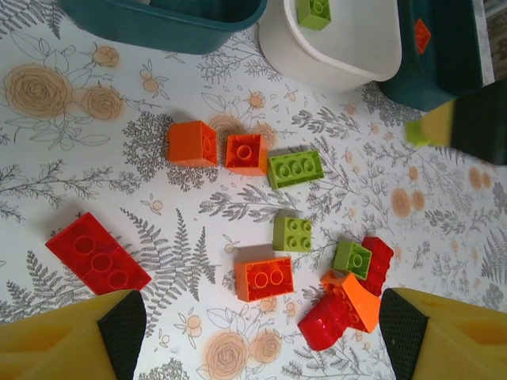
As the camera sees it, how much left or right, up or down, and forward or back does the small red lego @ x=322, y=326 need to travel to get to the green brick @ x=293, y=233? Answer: 29mm left; 90mm up; 3mm back
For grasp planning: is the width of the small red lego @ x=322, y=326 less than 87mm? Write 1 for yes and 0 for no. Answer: 1
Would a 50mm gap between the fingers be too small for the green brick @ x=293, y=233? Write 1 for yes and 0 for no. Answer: 0
